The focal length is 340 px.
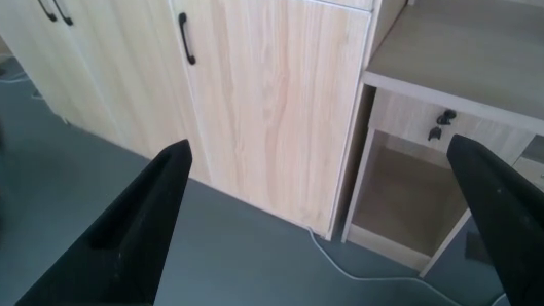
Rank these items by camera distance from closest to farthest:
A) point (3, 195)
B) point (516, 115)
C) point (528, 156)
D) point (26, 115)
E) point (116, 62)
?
point (516, 115)
point (528, 156)
point (116, 62)
point (3, 195)
point (26, 115)

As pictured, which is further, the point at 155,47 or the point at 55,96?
the point at 55,96

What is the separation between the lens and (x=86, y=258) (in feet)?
0.264

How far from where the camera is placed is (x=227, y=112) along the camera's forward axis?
2.702 feet

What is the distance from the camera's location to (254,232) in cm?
105.0

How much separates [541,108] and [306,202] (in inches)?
21.75

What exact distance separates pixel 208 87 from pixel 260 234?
1.590ft

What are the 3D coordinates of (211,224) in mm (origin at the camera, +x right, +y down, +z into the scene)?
(-189, 225, 1071)

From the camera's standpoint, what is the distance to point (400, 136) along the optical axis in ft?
2.148

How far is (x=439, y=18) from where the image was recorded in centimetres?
70.5

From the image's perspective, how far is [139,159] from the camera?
1.219 m

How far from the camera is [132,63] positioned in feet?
2.867

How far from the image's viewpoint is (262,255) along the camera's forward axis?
1004mm

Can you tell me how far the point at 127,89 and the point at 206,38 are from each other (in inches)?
14.72

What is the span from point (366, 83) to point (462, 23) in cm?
28.2

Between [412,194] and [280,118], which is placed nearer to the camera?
[280,118]

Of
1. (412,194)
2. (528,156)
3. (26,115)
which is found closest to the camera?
(528,156)

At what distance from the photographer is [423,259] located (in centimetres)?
90.7

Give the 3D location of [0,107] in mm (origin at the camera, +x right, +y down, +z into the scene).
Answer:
(-1062, -178, 1392)

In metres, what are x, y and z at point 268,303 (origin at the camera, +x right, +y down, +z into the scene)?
(-0.008, 0.410, 0.917)

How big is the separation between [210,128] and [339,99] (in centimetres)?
38.1

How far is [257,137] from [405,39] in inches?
15.21

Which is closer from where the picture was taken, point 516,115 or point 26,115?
point 516,115
